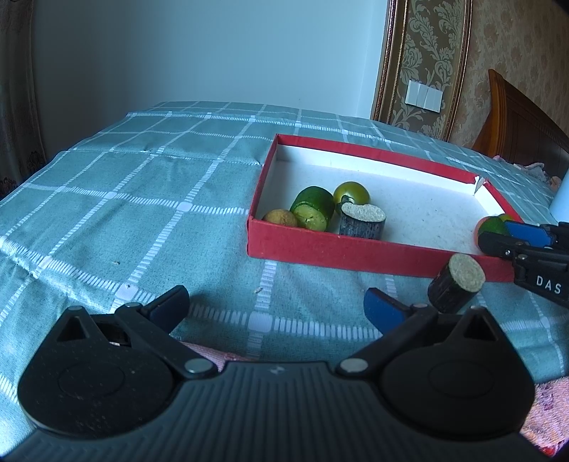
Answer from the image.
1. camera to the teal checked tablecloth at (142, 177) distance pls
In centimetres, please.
About 27.4 cm from the camera.
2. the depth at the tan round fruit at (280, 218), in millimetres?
186 mm.
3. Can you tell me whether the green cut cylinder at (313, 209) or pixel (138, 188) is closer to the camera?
The green cut cylinder at (313, 209) sits closer.
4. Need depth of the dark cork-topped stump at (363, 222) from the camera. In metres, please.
Roughly 0.180 m from the viewpoint.
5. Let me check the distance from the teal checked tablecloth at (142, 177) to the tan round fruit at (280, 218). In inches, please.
Straight line: 7.3 in.
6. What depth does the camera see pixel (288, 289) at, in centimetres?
It's 17.1 cm away.
